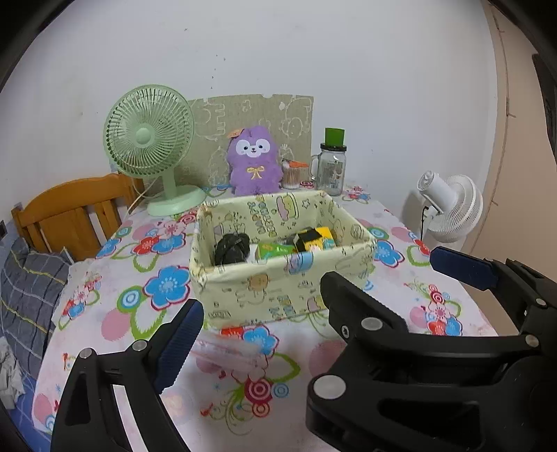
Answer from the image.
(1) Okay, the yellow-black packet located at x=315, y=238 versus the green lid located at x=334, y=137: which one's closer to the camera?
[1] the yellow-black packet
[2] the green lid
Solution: [1] the yellow-black packet
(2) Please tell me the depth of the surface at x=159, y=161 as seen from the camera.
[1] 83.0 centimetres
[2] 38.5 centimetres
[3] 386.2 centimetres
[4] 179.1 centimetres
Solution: [2] 38.5 centimetres
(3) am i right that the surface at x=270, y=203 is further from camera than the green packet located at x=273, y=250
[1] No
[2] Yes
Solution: [2] Yes
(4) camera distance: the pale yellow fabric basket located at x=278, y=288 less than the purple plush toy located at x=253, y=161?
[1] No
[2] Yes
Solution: [2] Yes
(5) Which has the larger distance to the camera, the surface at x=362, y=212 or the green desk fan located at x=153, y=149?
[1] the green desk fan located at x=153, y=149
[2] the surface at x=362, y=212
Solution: [2] the surface at x=362, y=212
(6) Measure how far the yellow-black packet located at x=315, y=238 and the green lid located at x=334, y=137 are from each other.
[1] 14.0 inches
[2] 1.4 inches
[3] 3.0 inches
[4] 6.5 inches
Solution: [1] 14.0 inches
